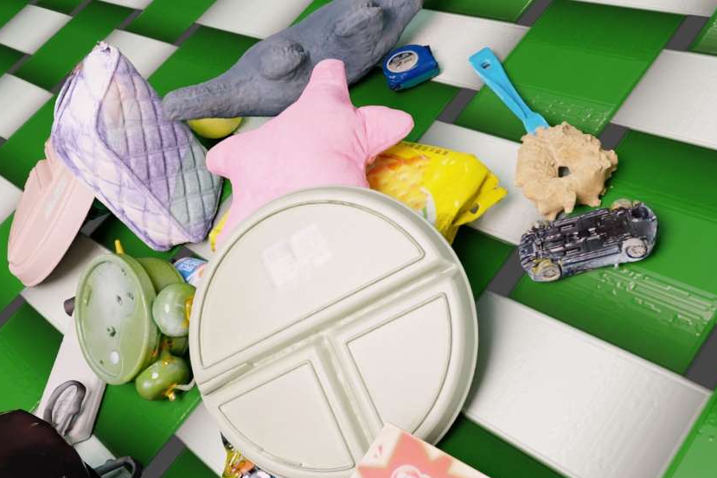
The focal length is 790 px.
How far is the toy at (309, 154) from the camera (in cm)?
66.7
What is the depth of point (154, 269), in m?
0.811
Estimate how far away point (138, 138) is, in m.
0.763
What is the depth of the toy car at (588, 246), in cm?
61.0
